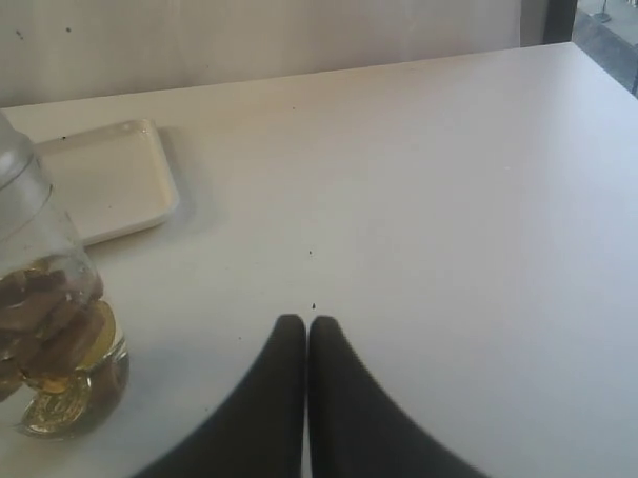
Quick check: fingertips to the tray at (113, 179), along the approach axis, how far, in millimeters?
I'd say 394 millimeters.

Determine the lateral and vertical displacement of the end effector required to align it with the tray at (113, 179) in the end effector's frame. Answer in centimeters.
You'd move 17.9 centimeters to the left and 5.8 centimeters down.

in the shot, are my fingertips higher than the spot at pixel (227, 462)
Yes.

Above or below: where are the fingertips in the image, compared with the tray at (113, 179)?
The fingertips appear below the tray at (113, 179) in the image.

